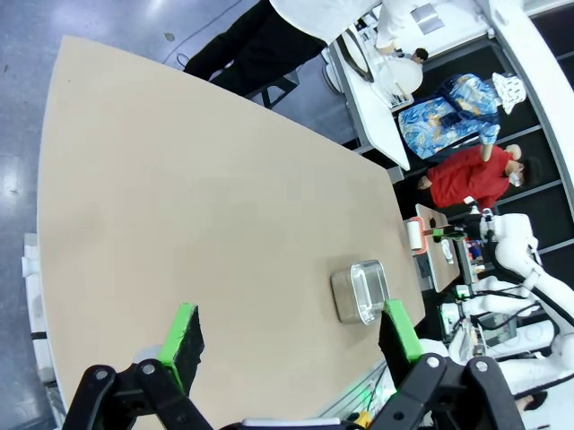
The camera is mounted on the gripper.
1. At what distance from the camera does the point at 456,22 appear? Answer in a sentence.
The depth of the point at 456,22 is 382.4 centimetres.
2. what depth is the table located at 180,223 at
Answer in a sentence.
Relative to the camera, the table located at 180,223 sits at a depth of 40.7 centimetres.
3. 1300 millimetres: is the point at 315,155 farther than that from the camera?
No
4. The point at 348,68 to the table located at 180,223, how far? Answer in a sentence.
Between the point at 348,68 and the table located at 180,223, the distance is 125.4 centimetres.
